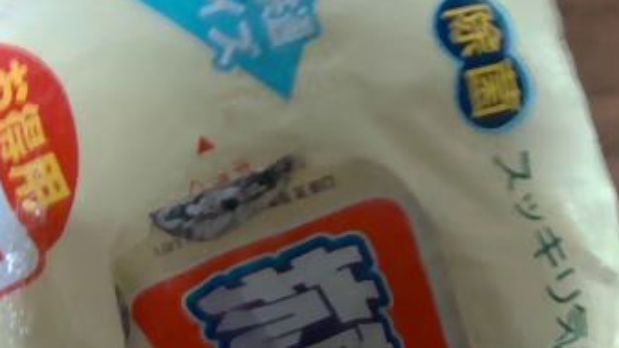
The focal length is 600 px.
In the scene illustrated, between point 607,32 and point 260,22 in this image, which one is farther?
point 607,32

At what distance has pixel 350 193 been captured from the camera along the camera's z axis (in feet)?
0.32

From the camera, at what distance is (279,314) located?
94mm

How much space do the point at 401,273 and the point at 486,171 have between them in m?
0.02

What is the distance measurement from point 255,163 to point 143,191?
19 millimetres

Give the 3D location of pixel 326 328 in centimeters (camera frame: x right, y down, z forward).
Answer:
(0.3, 2.5, 9.4)

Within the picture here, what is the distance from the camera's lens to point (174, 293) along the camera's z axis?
0.10 m

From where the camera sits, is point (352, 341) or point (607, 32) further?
point (607, 32)

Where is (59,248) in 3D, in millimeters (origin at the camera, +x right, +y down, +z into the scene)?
(-42, 12, 101)

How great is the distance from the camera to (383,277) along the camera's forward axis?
95mm

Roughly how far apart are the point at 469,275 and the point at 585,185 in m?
0.03

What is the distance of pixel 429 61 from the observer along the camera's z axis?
97 mm

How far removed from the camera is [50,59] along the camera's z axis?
10.1 cm

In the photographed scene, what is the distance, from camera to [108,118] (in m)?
0.10

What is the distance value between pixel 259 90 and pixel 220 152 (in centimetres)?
1.2

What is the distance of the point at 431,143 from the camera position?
9.7 centimetres

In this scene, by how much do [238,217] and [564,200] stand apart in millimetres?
55

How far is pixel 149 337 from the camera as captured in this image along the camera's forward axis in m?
0.10

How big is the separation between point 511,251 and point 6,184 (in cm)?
8.5

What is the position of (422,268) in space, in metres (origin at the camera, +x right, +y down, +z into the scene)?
(0.018, 0.015, 0.096)
